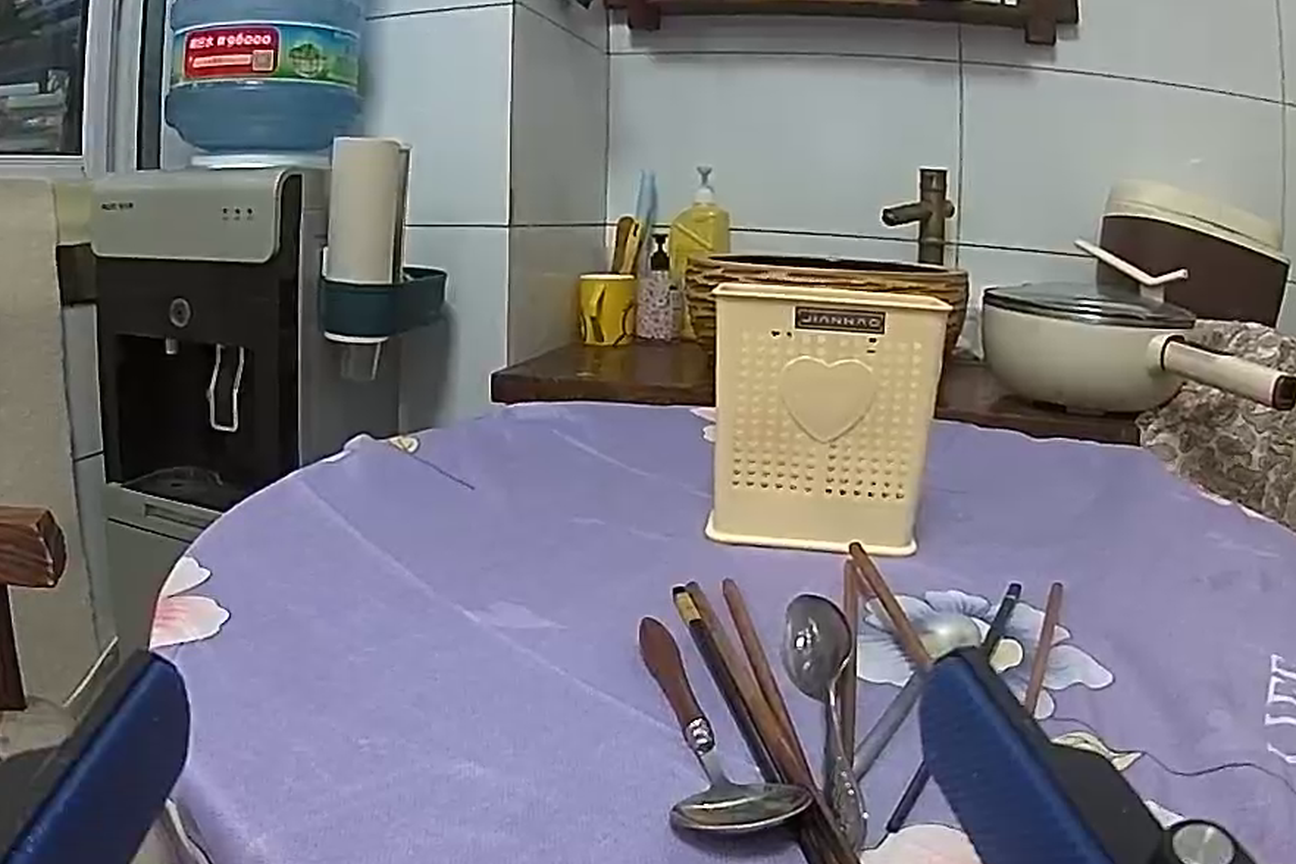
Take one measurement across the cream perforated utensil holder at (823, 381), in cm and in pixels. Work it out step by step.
Physical size ≈ 13.0 cm
Edges: (716, 412), (929, 427)
Apparent size = √((929 - 716)² + (427 - 412)²) = 214 px
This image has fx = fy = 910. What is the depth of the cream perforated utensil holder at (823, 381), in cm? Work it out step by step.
Depth = focal length · physical size / apparent size = 910 · 13.0 / 214 = 55.3 cm
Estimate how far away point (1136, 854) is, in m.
0.065
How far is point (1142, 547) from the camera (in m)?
0.488
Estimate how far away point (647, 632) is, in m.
0.405
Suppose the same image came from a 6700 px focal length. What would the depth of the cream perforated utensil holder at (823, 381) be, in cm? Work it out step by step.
Depth = focal length · physical size / apparent size = 6700 · 13.0 / 214 = 407.0 cm
